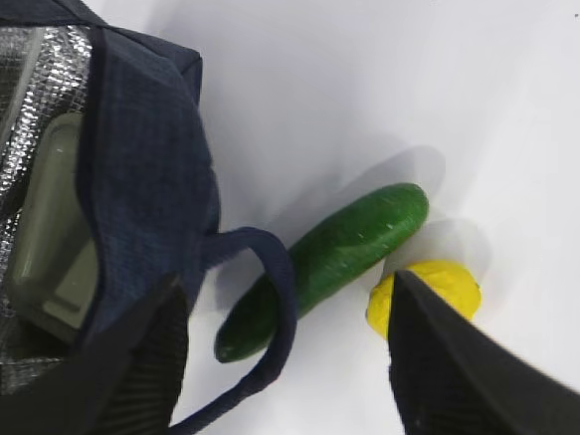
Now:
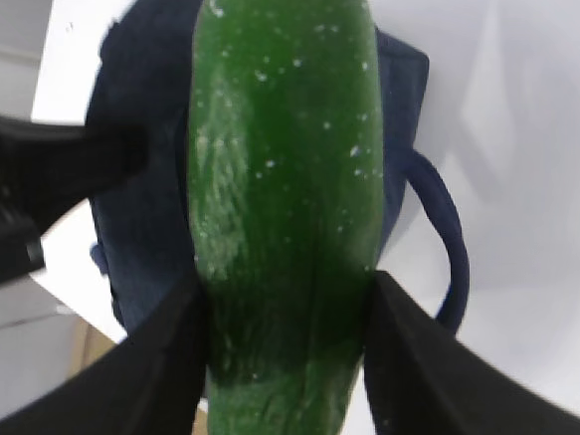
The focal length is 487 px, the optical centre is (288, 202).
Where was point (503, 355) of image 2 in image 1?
[315, 335]
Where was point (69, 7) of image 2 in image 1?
out of view
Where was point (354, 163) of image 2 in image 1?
moved
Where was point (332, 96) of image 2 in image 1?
moved
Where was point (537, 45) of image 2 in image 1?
[377, 34]
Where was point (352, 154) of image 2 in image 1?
moved
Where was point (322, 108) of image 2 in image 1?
moved
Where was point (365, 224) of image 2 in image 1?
moved
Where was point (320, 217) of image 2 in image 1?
moved
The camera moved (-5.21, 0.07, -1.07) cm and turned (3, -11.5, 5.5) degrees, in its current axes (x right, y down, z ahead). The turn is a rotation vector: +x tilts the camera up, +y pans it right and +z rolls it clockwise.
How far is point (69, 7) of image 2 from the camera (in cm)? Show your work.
In image 1: out of view, so can't triangulate
Depth ≈ 62.2 cm
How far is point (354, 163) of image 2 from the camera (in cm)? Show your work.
In image 1: it moved, so can't triangulate
Depth ≈ 9.6 cm
